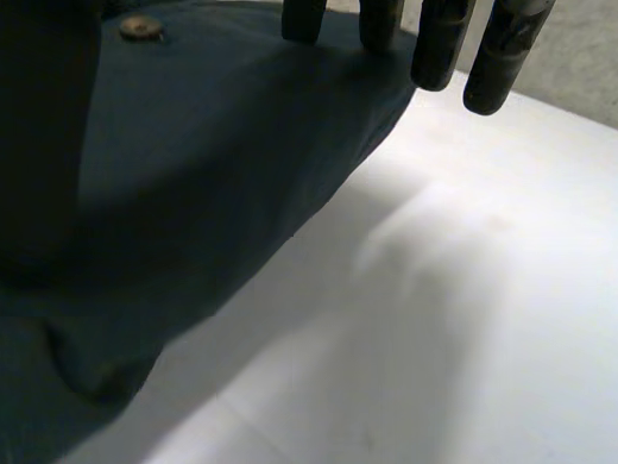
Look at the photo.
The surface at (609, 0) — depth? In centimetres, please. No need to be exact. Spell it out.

forty-eight centimetres

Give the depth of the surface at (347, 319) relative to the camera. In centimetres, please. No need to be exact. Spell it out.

thirty centimetres

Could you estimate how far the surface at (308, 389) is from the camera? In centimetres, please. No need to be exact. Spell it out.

twenty-seven centimetres

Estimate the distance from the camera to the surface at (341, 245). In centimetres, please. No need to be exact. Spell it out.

thirty-five centimetres

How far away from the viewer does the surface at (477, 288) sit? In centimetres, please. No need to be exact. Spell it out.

thirty-four centimetres

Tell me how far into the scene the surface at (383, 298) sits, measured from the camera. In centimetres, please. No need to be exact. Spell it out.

thirty-two centimetres

